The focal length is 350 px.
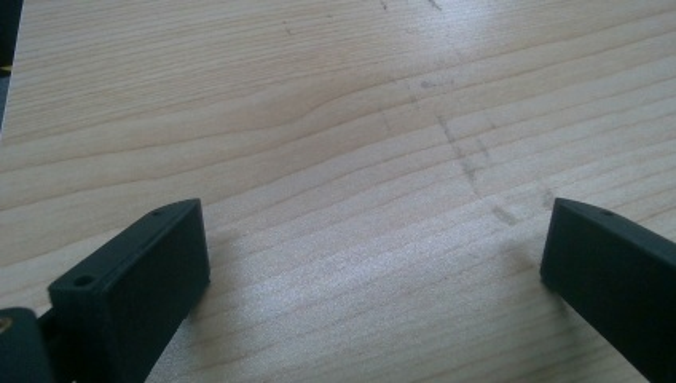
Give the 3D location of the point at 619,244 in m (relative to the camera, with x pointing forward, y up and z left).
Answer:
(0.062, -0.010, -0.051)

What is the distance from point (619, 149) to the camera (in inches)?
4.62

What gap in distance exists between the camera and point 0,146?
120 mm

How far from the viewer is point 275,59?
0.14 meters

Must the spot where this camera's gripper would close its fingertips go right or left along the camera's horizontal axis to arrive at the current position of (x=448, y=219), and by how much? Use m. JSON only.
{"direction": "right", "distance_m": 0.025}

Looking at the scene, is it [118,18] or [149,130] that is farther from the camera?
[118,18]

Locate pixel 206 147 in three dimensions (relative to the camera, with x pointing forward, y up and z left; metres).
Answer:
(0.119, 0.015, 0.045)

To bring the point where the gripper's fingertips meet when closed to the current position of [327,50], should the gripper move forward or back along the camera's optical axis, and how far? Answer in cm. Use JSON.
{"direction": "forward", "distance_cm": 2.4}

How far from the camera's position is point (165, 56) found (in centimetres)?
13.7

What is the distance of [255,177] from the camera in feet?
0.37

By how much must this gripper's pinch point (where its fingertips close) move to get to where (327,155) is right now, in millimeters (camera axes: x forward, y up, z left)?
(4, 20, 13)

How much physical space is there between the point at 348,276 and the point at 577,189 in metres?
0.08

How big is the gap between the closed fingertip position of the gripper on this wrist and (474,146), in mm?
44

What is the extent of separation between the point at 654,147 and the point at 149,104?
0.587 ft

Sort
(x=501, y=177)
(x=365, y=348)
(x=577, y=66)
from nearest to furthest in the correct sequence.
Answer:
(x=365, y=348) → (x=501, y=177) → (x=577, y=66)

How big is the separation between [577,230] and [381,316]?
0.05 metres

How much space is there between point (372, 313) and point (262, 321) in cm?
3.0

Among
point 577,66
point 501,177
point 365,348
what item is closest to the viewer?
point 365,348

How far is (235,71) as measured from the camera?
13.3 cm

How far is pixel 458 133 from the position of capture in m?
0.12

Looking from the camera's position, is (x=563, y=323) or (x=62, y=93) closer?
(x=563, y=323)

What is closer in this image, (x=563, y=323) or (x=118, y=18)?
(x=563, y=323)

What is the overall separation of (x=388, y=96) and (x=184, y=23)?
3.65 inches

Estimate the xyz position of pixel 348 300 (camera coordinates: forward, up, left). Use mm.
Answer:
(97, -31, -3)

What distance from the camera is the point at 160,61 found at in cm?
13.6

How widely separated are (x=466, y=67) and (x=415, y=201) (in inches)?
2.41

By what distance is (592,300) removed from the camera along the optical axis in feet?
0.23
